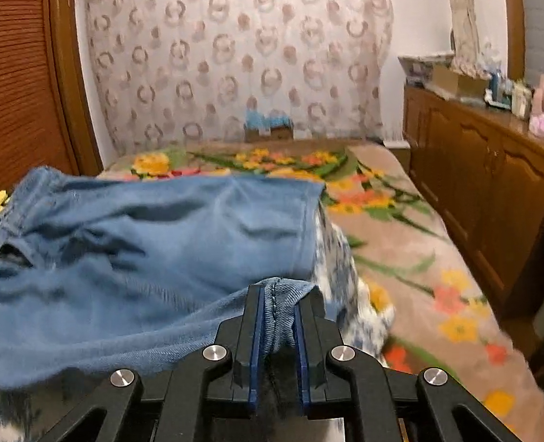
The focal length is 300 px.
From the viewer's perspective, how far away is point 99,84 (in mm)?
1967

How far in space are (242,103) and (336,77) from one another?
28.20 inches

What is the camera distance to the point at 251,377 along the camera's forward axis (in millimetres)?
69

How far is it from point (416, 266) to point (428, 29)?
6.758 feet

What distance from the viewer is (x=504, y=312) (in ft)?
3.39

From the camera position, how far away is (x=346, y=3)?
5.501ft

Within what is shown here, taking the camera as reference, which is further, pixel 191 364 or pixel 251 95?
pixel 251 95

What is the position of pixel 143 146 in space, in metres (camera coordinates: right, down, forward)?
(-1.052, -0.607, 2.259)

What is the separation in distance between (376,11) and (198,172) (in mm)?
1733

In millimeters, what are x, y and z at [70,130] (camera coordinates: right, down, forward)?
(-1033, -463, 1236)

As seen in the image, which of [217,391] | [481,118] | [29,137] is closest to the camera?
[217,391]

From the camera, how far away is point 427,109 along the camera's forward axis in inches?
66.61

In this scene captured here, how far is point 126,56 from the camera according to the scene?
1.86m

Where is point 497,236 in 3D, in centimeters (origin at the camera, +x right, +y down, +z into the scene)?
(103.0, 7.0, 109.3)

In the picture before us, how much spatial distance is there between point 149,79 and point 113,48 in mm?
427

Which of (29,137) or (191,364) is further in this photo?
(29,137)

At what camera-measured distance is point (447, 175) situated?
5.084ft

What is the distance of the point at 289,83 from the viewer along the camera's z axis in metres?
2.03

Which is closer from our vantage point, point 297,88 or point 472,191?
point 472,191

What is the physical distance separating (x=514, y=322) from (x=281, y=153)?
1.44m

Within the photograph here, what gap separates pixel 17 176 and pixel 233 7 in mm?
1741

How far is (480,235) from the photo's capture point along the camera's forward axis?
1.24 m

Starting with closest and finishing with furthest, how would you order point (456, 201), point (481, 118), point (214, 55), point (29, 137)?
point (29, 137) < point (481, 118) < point (456, 201) < point (214, 55)
